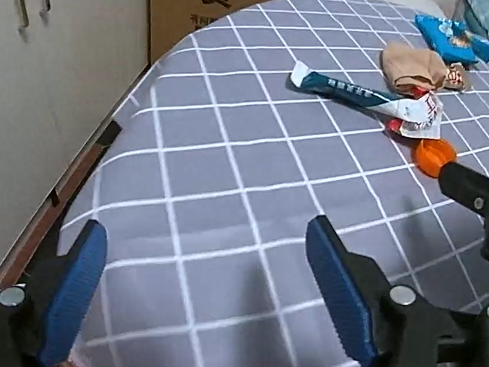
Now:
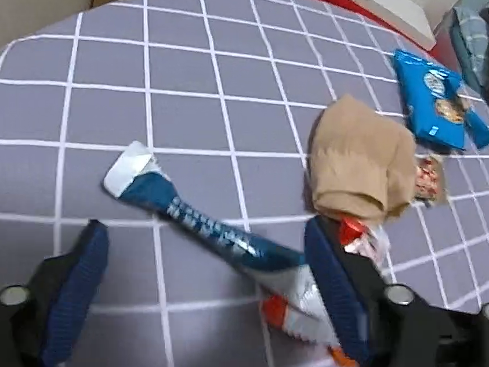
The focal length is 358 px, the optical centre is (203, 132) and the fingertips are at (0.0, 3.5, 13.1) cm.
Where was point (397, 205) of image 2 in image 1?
[439, 80]
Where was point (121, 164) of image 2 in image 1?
[295, 71]
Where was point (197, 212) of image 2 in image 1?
[342, 82]
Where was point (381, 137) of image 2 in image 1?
[419, 54]
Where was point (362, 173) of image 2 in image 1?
[415, 68]
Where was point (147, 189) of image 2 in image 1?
[313, 79]
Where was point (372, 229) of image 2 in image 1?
[430, 92]
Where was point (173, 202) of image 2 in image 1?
[328, 85]
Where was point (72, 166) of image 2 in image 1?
[267, 80]
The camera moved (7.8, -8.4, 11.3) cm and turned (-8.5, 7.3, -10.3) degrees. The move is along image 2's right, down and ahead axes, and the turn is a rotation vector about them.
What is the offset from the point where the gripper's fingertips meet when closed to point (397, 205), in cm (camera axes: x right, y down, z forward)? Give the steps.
In image 1: (439, 80)
Lens distortion: too large to triangulate
Estimated depth ≈ 15.7 cm
Right of the camera ≈ 9.6 cm
Down from the camera ≈ 3.7 cm
Offset = (right, down, depth) - fingertips = (9.6, 3.7, 15.7) - (0.0, 3.5, 13.1) = (9.6, 0.2, 2.6) cm
Would closing now pinch that exact spot? no
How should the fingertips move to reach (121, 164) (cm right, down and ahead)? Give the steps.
In image 1: (295, 71)
Lens distortion: small
With the camera's turn undone = (295, 71) rotated by (8.5, -7.3, 10.3) degrees = (264, 31)
Parallax in x = 264 - 121 = 143 px
Pixels from centre = 264 - 203 = 61 px
Depth = (focal length × move right - pixels from centre × move ahead) / parallax = (358 × 7.8 - 61 × 11.3) / 143 = (2792.4 - 689.3) / 143 = 2103.1 / 143 = 14.7 cm
Right of the camera = (x - centre x) × depth / focal length = (121 - 203) × 14.7 / 358 = -3.4 cm
Down from the camera = (y - centre y) × depth / focal length = (164 - 132) × 14.7 / 358 = 1.3 cm
Offset = (right, down, depth) - fingertips = (-3.4, 1.3, 14.7) - (0.0, 3.5, 13.1) = (-3.4, -2.2, 1.6) cm
Would closing now pinch that exact spot? no
